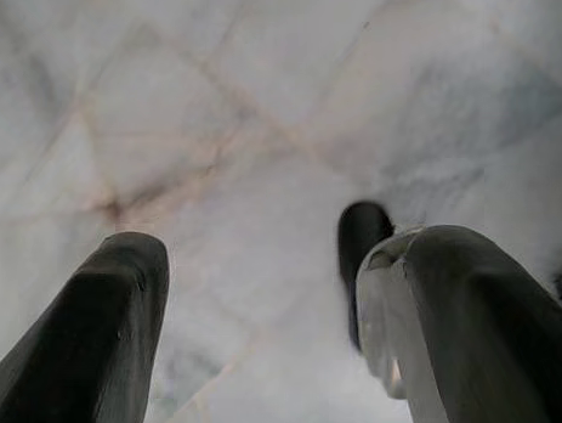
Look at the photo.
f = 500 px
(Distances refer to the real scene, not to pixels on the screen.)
Operator: So how far is the point at (261, 218) from the point at (295, 181)? Round it.
Robot: Best guess: 6 centimeters.
Operator: The point at (268, 319) is how far from the point at (242, 392)? Round it.
Robot: I get 11 centimeters.
Operator: Kindly provide the distance between the point at (44, 254) and the point at (103, 164). Round it.
Robot: approx 15 centimeters
